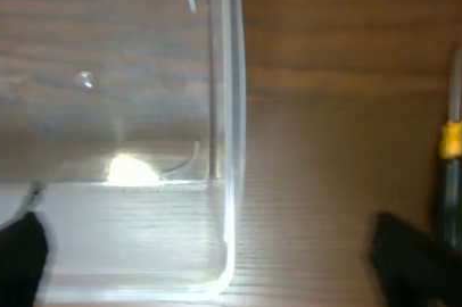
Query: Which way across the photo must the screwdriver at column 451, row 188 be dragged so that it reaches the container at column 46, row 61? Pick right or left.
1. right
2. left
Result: 2.
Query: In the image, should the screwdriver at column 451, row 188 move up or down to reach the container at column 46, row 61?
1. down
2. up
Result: 2.
